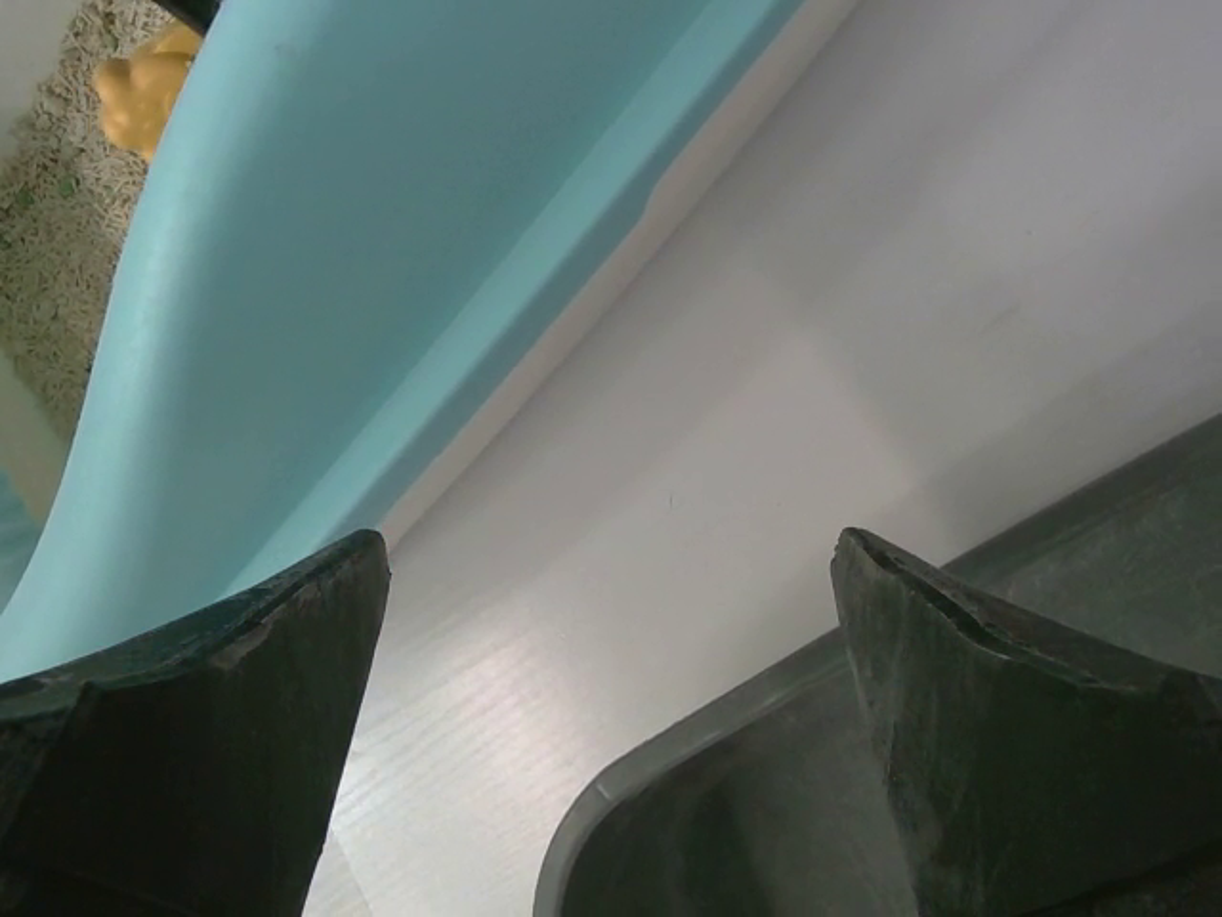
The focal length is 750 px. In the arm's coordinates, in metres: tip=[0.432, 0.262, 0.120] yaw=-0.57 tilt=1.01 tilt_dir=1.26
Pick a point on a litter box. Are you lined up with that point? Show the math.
Litter box: at (401, 199)
Spot straight below the gripper: (723, 528)
Offset right in the image ~ -0.036 m
Offset up in the image ~ 0.067 m
Image right, in the arm's axes = (cos(yaw), sin(yaw)) = (cos(-0.57), sin(-0.57)) = (0.842, -0.540)
Image up, in the arm's axes = (-sin(yaw), cos(yaw)) = (0.540, 0.842)
Move = offset right * image right + offset up * image up = -0.036 * (0.842, -0.540) + 0.067 * (0.540, 0.842) = (0.006, 0.076) m
Target = tip + move = (0.432, 0.262) + (0.006, 0.076) = (0.438, 0.338) m
Distance to move = sqrt(0.006**2 + 0.076**2) = 0.076 m
Lined up (within 0.02 m)? 0.076 >= 0.02, so no
